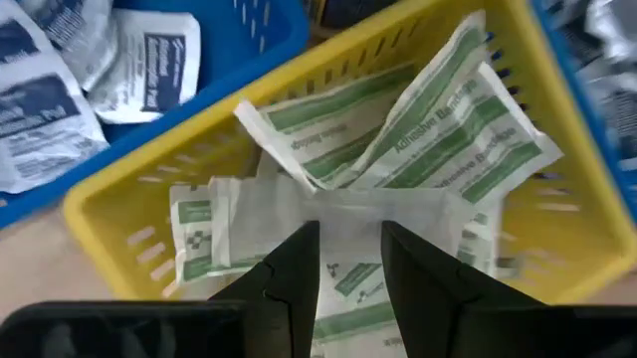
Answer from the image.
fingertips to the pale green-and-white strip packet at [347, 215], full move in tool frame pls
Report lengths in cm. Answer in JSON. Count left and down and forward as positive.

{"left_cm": 0, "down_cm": -1, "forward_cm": 0}

